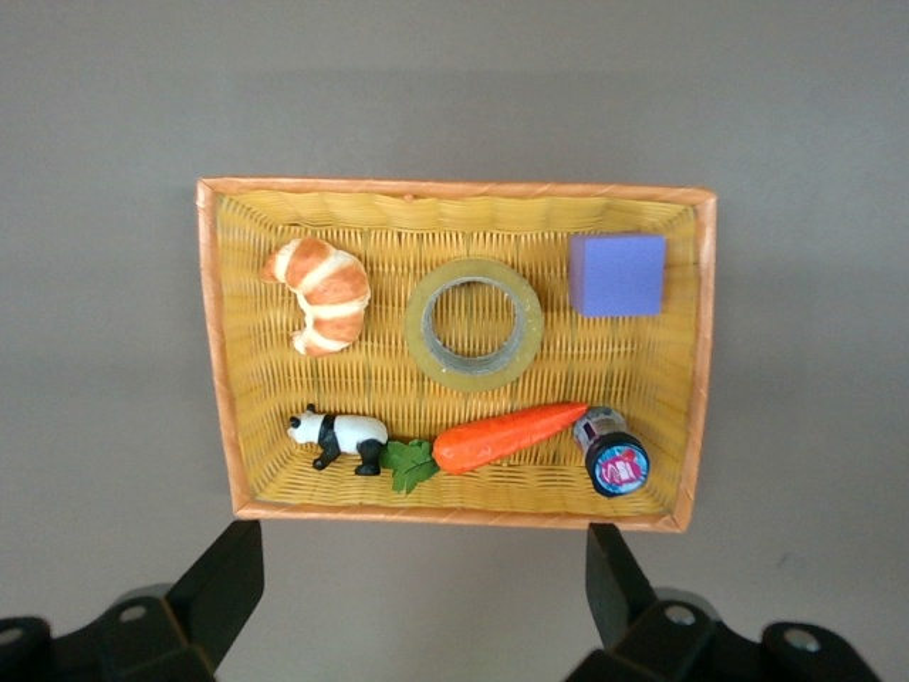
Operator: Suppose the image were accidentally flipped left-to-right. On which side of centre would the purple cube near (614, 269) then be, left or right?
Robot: Left
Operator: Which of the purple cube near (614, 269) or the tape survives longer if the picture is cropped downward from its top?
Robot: The tape
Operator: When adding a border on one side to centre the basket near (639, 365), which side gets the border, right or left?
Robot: Right
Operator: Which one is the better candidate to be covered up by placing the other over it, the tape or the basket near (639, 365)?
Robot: The tape
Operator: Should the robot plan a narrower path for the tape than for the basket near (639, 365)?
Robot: Yes
